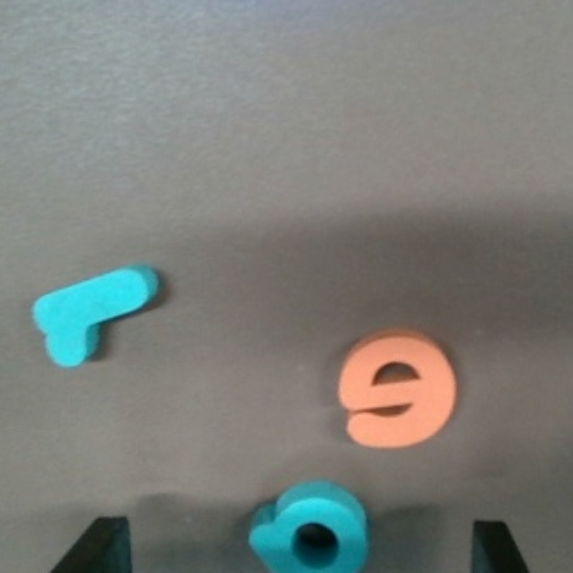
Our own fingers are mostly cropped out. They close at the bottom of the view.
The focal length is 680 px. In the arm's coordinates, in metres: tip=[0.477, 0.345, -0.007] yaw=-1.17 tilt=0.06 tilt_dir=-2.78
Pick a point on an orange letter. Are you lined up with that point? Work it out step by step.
Orange letter: at (401, 413)
Where the gripper would land: (306, 545)
Offset right in the image: about 0.022 m
Offset up in the image: about 0.035 m
Image right, in the arm's axes = (cos(yaw), sin(yaw)) = (cos(-1.17), sin(-1.17)) = (0.390, -0.921)
Image up, in the arm's axes = (-sin(yaw), cos(yaw)) = (0.921, 0.390)
Move = offset right * image right + offset up * image up = 0.022 * (0.390, -0.921) + 0.035 * (0.921, 0.390) = (0.041, -0.007) m
Goal = tip + move = (0.477, 0.345) + (0.041, -0.007) = (0.518, 0.338) m
Length of the move = sqrt(0.041^2 + (-0.007)^2) = 0.042 m
Lined up (within 0.02 m)? 0.042 >= 0.02, so no
